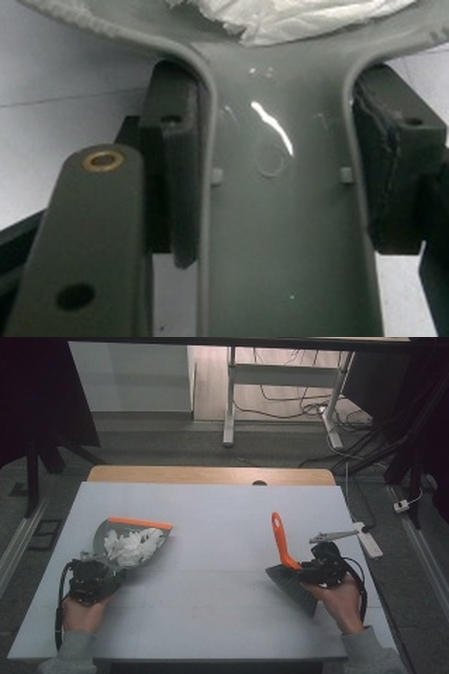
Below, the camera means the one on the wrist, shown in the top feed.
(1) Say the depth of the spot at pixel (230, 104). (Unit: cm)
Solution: 9.2
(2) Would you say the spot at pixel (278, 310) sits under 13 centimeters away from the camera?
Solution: Yes
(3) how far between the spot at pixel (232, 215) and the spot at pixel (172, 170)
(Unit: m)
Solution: 0.015
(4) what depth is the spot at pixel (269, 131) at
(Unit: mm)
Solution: 89
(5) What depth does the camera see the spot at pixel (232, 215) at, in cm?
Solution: 8.2
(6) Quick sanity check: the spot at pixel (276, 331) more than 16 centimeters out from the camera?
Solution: No
